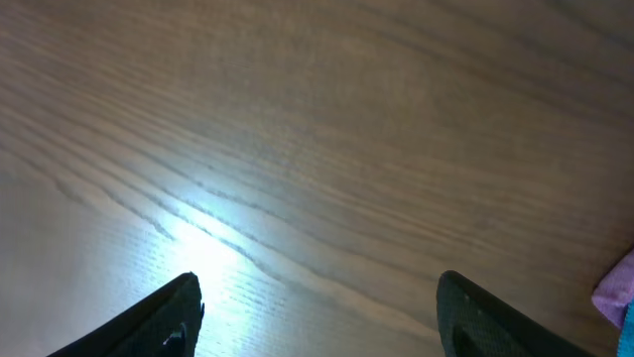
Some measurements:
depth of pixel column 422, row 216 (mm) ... 236
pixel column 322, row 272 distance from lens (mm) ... 252
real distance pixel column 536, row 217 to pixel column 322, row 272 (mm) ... 158
